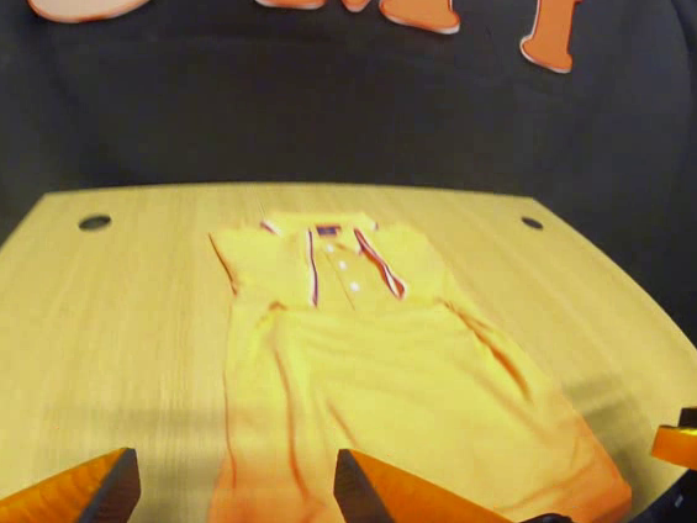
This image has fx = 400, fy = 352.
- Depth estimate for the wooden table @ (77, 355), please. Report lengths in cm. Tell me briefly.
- The wooden table @ (77, 355) is at a depth of 22.5 cm.
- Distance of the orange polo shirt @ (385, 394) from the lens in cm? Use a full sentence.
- The orange polo shirt @ (385, 394) appears at a camera distance of 26.1 cm.
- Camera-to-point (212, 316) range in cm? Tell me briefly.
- The picture puts point (212, 316) at a depth of 30.2 cm.
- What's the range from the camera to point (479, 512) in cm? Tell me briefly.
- The range from the camera to point (479, 512) is 9.2 cm.
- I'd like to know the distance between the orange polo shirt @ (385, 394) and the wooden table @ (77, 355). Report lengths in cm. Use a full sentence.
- The orange polo shirt @ (385, 394) and the wooden table @ (77, 355) sit about 22.4 cm from each other.
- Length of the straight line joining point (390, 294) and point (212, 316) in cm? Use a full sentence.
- The real-world distance between point (390, 294) and point (212, 316) is approximately 16.4 cm.
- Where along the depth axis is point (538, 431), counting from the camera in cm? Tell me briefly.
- The distance from the camera to point (538, 431) is 24.8 cm.
